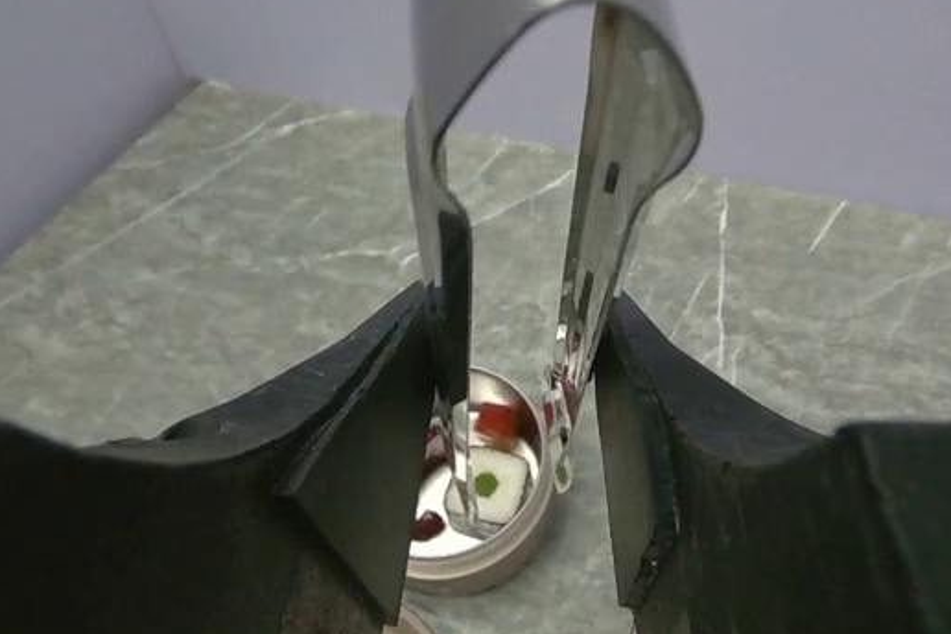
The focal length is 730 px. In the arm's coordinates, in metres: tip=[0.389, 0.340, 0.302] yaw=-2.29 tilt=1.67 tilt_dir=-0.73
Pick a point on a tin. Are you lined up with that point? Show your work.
Tin: at (489, 564)
Spot straight below the gripper: below the image
Error right in the image ≈ -0.043 m
Error up in the image ≈ 0.035 m
Image right, in the arm's axes = (cos(yaw), sin(yaw)) = (cos(-2.29), sin(-2.29)) = (-0.659, -0.752)
Image up, in the arm's axes = (-sin(yaw), cos(yaw)) = (0.752, -0.659)
Move = error right × image right + error up × image up = -0.043 × (-0.659, -0.752) + 0.035 × (0.752, -0.659) = (0.055, 0.009) m
New position = tip + move = (0.389, 0.340) + (0.055, 0.009) = (0.444, 0.349) m
Distance to move = √(0.055² + 0.009²) = 0.056 m
Lined up (within 0.02 m)? 0.056 ≥ 0.02, so no
